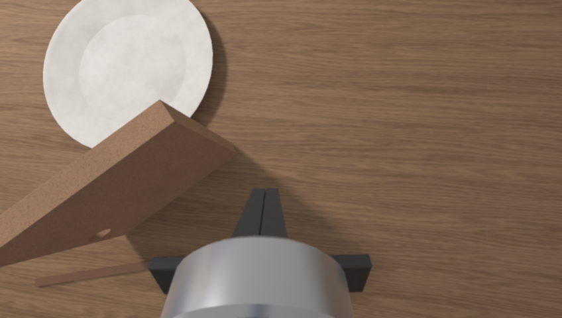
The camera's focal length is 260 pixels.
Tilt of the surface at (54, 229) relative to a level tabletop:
90°
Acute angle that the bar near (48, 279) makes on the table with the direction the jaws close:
9°
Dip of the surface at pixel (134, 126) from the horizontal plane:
0°
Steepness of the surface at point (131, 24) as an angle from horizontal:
0°
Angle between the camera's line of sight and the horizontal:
82°
